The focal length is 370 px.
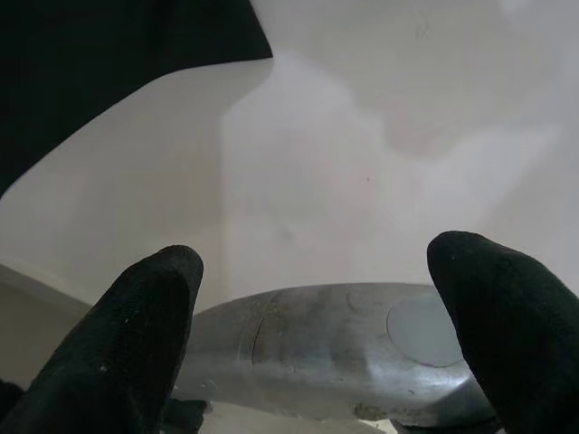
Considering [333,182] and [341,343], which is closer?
[341,343]

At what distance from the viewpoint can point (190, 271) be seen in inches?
3.68

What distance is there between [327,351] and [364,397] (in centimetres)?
3.1

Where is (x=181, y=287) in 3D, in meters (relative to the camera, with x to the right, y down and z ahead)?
(-0.026, 0.017, 0.086)

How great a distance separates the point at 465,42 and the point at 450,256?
0.27 metres

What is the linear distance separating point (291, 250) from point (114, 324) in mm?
430

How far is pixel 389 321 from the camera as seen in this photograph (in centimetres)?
20.0

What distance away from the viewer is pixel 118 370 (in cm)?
5.9

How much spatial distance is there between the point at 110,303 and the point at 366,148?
332 millimetres

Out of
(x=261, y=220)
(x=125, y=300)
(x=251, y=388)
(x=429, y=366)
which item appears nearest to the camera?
(x=125, y=300)

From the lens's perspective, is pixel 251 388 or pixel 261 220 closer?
pixel 251 388

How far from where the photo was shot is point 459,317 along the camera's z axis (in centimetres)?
8.7

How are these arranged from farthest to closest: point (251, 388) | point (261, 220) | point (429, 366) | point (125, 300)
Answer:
point (261, 220), point (251, 388), point (429, 366), point (125, 300)

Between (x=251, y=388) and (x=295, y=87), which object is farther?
(x=295, y=87)

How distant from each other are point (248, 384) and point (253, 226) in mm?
242

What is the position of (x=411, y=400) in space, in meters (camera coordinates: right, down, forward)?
(0.061, 0.095, 0.188)

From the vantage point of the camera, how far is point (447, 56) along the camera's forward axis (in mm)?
300

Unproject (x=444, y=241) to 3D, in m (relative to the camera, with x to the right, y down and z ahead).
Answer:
(0.041, 0.007, 0.100)

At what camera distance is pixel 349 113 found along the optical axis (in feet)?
1.13

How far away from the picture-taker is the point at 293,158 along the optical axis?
39.0cm

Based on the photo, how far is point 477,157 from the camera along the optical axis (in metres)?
0.37

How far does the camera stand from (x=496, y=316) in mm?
73

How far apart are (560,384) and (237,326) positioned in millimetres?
223
